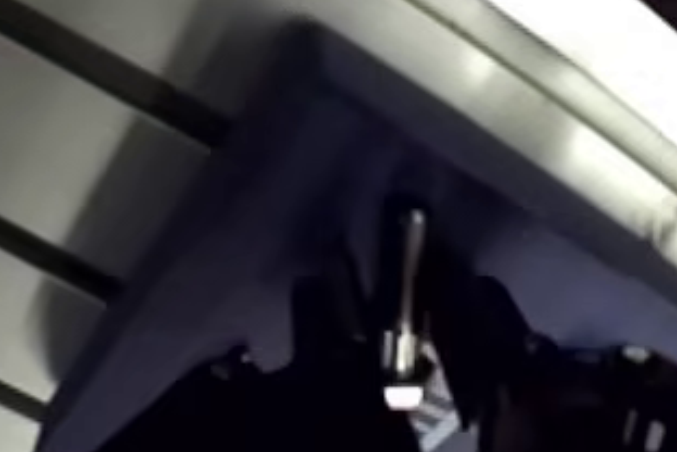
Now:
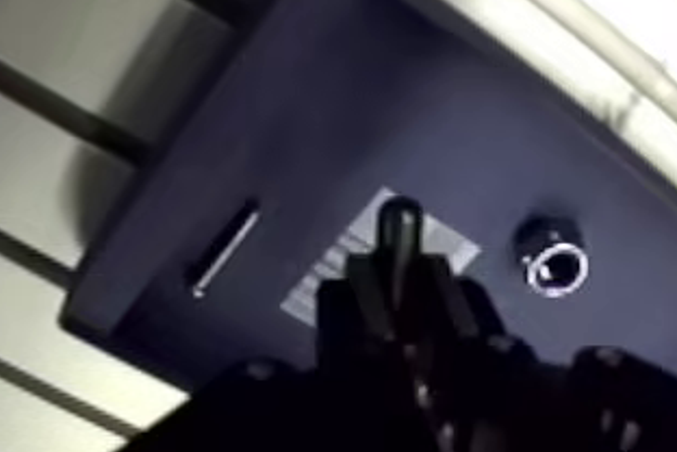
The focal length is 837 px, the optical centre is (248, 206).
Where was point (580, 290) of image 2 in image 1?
hidden
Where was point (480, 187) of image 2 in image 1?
hidden
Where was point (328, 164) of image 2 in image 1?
hidden
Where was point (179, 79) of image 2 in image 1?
[151, 207]
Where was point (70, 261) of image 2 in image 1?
[44, 396]
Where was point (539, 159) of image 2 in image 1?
[569, 284]
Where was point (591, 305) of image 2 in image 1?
hidden
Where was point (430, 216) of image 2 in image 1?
hidden
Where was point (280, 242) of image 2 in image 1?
hidden
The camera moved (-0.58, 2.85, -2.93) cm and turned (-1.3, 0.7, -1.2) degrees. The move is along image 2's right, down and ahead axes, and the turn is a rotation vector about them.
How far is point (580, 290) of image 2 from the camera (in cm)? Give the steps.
In image 1: hidden, so can't triangulate
Estimated depth ~ 24.1 cm
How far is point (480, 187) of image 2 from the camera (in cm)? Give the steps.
In image 1: hidden, so can't triangulate
Estimated depth ~ 22.3 cm
